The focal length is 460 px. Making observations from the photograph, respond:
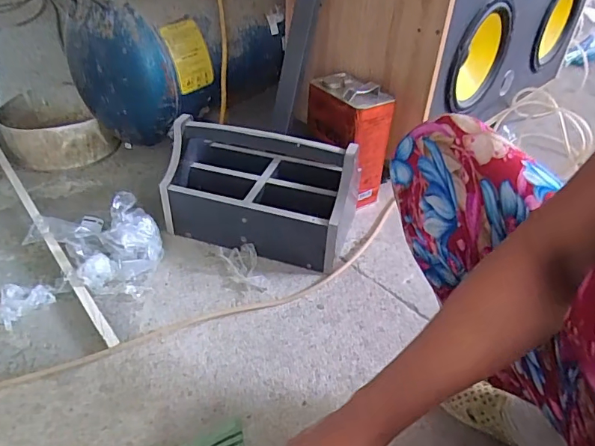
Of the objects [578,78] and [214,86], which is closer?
[214,86]

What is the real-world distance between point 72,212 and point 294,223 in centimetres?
47.7

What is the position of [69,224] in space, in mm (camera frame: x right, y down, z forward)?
(-419, 4, 831)

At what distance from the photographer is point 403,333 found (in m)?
0.743

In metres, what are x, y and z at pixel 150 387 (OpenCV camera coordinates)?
(-0.209, 0.234, 0.646)

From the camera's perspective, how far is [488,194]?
0.442 meters

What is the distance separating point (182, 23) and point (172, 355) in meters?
0.599

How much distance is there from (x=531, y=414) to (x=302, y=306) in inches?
14.13

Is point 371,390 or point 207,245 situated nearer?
point 371,390

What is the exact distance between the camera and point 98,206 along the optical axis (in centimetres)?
94.4

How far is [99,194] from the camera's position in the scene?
3.207 feet

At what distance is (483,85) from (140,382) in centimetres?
89.7

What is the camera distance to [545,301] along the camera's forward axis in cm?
34.4

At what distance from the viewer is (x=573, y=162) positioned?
1.033 metres

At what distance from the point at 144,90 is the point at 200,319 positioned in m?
0.432

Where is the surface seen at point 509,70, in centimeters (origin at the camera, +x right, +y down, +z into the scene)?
(48.6, -35.0, 108.1)

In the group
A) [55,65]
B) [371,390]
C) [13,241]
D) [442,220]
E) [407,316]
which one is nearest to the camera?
[371,390]

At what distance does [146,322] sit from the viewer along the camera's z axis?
2.415 ft

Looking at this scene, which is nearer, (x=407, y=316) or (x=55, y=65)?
(x=407, y=316)

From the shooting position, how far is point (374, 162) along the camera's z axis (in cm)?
94.5

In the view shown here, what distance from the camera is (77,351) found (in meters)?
0.683

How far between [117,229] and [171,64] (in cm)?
31.7

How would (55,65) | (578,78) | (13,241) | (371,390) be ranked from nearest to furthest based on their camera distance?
(371,390), (13,241), (55,65), (578,78)
